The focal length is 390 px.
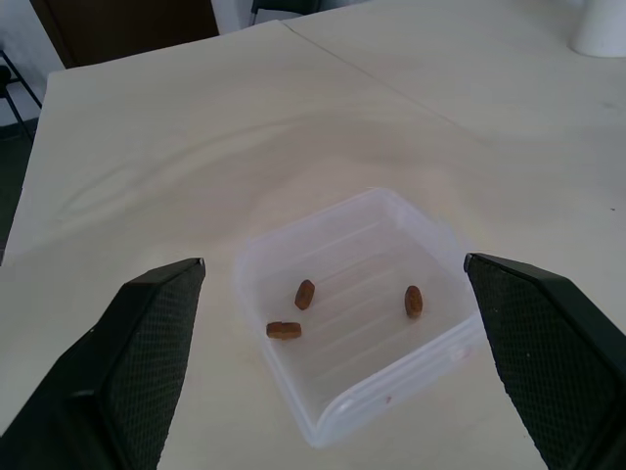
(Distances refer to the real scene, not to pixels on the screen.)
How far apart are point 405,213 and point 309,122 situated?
0.580ft

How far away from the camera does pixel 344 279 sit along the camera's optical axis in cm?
24.4

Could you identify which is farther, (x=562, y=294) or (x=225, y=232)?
(x=225, y=232)

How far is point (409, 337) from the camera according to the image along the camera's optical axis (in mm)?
209

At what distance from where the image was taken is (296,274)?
25.1 cm

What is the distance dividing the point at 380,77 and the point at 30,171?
0.405 meters

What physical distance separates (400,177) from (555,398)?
259mm

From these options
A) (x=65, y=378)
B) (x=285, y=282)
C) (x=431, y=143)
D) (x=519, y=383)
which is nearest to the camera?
(x=65, y=378)

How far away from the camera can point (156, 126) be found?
1.429ft

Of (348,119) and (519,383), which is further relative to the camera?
(348,119)

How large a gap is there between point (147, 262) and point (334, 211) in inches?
5.53

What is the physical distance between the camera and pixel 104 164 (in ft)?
1.275

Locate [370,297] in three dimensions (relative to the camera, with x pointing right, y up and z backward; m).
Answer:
(0.039, -0.038, -0.233)

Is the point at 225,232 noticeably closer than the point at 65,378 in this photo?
No

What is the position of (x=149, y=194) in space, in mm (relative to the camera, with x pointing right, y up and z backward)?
(-138, 35, -341)

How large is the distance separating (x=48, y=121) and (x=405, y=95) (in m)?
0.440

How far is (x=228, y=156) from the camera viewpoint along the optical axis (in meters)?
0.372

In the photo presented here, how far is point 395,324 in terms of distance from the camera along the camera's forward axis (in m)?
0.217

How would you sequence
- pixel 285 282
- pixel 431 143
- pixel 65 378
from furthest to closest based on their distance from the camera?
pixel 431 143 → pixel 285 282 → pixel 65 378

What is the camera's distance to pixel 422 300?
0.720 ft

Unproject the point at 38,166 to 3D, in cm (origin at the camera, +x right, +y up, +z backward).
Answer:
(-27.8, 7.0, -39.8)

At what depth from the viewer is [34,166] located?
1.309 ft

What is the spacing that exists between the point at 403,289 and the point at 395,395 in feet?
0.229
